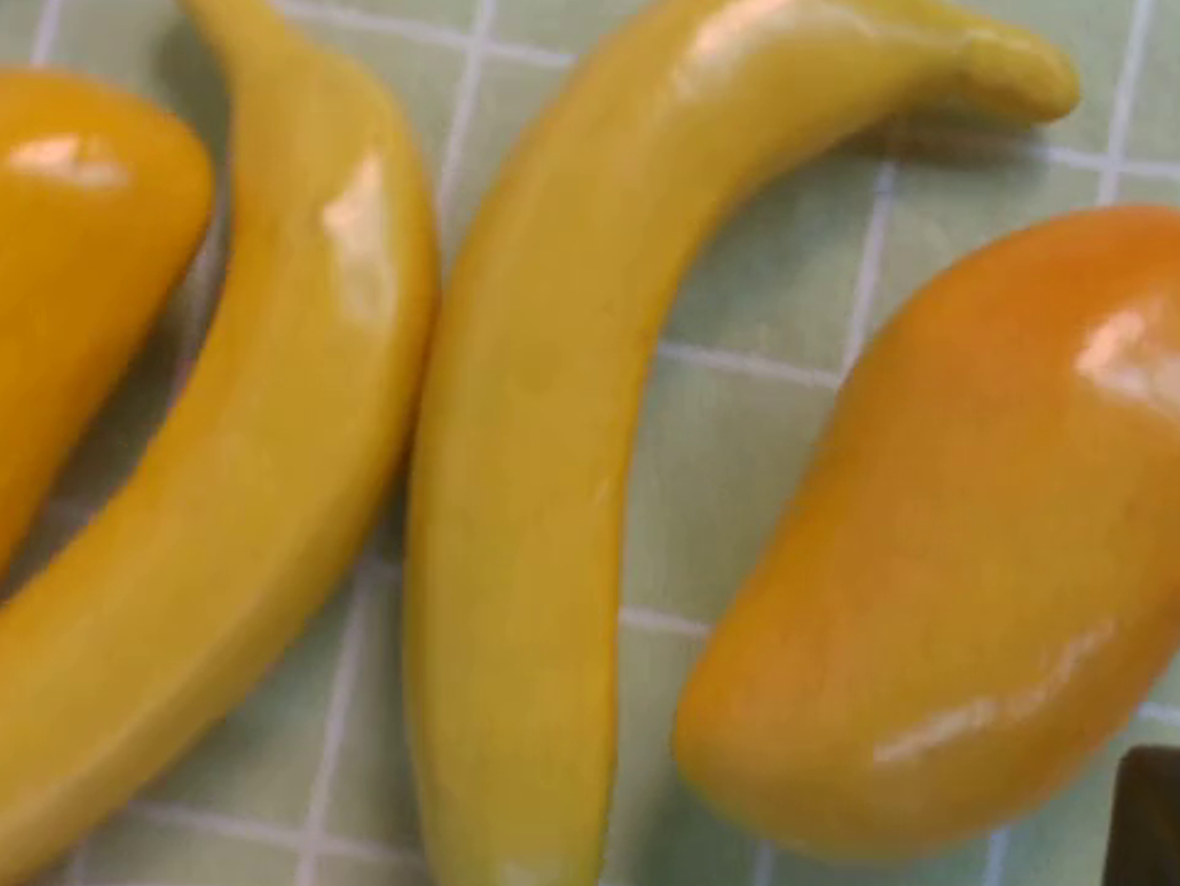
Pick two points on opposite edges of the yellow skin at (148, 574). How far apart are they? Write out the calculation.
True size: about 14.5 cm
Endpoints: (38, 867), (344, 60)
Size in the image = sqrt((344 - 38)^2 + (867 - 60)^2) = 863 px
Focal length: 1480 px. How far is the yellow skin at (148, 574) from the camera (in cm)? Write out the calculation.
Depth = focal length * true size / size in the image = 1480 * 14.5 / 863 = 24.9 cm
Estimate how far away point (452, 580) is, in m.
0.233
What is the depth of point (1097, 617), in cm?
21.4
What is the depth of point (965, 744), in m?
0.216
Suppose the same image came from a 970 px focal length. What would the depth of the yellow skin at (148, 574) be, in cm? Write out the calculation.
Depth = focal length * true size / size in the image = 970 * 14.5 / 863 = 16.3 cm
